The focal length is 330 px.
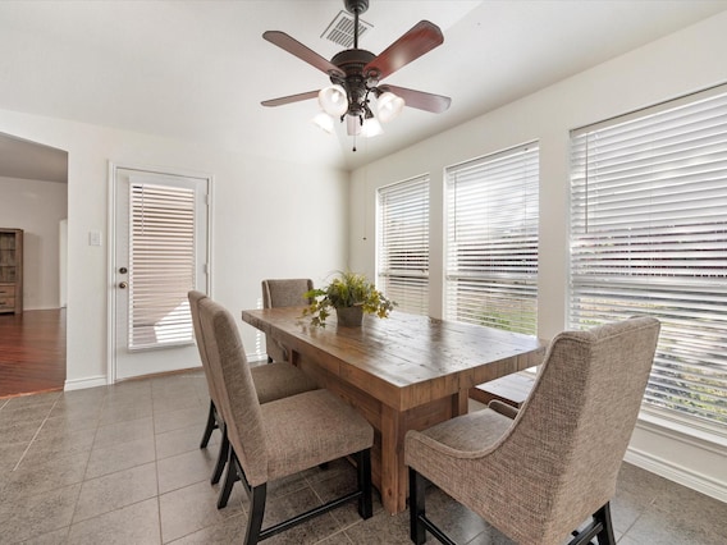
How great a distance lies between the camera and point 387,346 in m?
1.62

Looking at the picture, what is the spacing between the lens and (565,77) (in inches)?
94.9

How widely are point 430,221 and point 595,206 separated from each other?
58.1 inches

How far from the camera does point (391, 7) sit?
218 centimetres

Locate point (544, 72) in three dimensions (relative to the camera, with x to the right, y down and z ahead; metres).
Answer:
(1.27, -1.41, 2.42)

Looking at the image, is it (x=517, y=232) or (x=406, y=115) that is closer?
(x=517, y=232)

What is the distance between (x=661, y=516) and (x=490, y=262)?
187 cm

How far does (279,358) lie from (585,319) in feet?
7.59

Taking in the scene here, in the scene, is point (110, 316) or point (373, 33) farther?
point (110, 316)

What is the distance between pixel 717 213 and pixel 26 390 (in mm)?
5197

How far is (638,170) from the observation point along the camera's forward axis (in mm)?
2160

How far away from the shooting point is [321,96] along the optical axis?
66.9 inches

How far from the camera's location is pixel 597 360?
2.75 feet

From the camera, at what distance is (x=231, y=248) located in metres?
3.80

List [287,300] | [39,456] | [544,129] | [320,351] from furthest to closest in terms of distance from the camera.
[287,300], [544,129], [39,456], [320,351]

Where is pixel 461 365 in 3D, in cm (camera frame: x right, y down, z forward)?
(38, 36, 132)

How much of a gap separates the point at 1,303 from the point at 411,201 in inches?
323

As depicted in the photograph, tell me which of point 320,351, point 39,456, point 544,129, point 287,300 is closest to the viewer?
point 320,351

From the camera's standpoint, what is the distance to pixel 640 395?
1.11 metres

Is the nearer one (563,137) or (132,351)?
(563,137)

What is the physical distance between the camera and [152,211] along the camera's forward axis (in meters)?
3.33

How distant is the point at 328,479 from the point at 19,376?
3499 millimetres

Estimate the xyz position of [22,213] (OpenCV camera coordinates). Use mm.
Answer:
(-6956, -1210, 6457)
